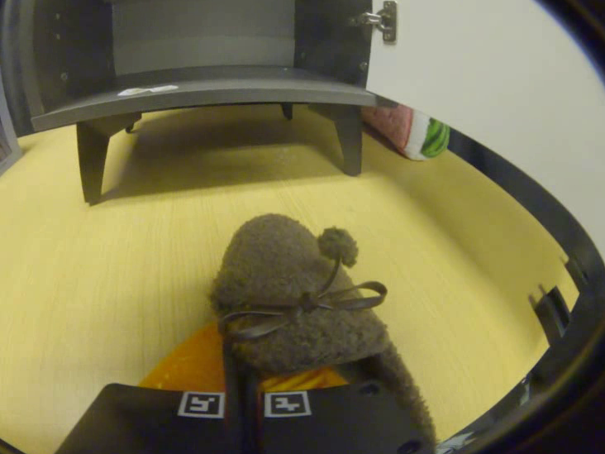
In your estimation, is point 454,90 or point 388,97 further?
point 388,97

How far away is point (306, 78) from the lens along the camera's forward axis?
1.005ft

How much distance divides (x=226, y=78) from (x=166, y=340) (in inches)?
12.14

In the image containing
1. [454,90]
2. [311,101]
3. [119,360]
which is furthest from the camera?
[311,101]

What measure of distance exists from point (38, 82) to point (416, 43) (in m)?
0.359

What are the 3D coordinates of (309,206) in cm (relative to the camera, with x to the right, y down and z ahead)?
(0.8, -2.6, 30.1)

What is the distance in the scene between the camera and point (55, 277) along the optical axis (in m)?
0.163

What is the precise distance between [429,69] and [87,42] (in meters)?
0.415

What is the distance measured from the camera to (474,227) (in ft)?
1.076

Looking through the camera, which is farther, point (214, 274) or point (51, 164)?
point (51, 164)

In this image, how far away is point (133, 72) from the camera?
0.354 meters

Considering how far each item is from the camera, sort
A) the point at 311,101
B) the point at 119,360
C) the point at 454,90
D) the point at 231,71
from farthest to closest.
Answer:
the point at 231,71 → the point at 311,101 → the point at 454,90 → the point at 119,360

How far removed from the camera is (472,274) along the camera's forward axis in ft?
0.836

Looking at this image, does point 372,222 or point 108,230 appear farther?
point 372,222

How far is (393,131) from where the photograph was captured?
45.1 centimetres

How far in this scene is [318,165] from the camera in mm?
380

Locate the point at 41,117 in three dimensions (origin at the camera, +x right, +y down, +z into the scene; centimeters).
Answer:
(-22.3, -11.2, 13.4)

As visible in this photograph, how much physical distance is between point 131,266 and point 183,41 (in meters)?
0.474

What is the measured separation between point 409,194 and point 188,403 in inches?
14.46

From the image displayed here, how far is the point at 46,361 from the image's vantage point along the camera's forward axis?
10.5 cm

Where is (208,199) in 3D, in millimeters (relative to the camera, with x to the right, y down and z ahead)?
(-103, -35, 285)

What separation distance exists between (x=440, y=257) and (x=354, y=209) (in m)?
0.118

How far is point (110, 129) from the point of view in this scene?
0.215 meters
